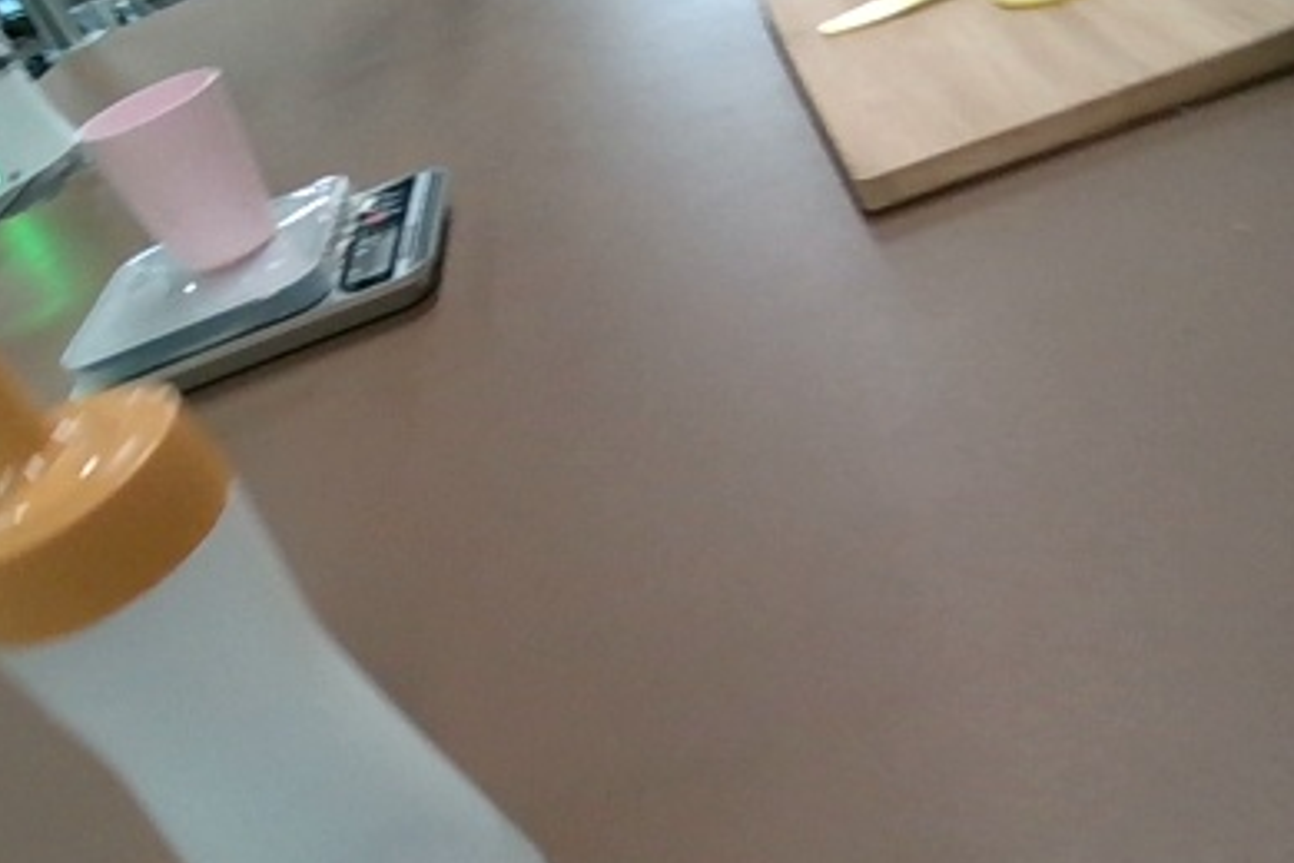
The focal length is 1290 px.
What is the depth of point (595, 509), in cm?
44.3
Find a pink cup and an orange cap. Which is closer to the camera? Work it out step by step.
Pink cup: pixel (170, 144), depth ≈ 61.6 cm
Orange cap: pixel (81, 499), depth ≈ 19.5 cm
Comparison: 19.5 < 61.6
Closer to the camera: orange cap
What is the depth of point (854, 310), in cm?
48.5
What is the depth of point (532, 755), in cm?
35.8
